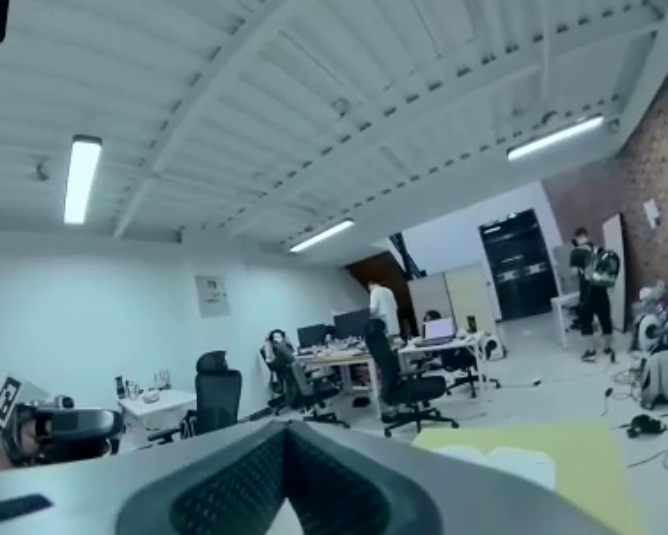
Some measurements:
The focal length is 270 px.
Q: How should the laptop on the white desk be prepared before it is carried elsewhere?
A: Close the lid and unplug any cables.
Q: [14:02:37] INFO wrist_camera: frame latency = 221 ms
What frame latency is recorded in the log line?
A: 221 ms
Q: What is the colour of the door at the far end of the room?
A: Black.
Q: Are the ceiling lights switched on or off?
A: Switched on.
Q: How far back from the lens is the spot @ (502, 463) in m? Just the number.
A: 0.51
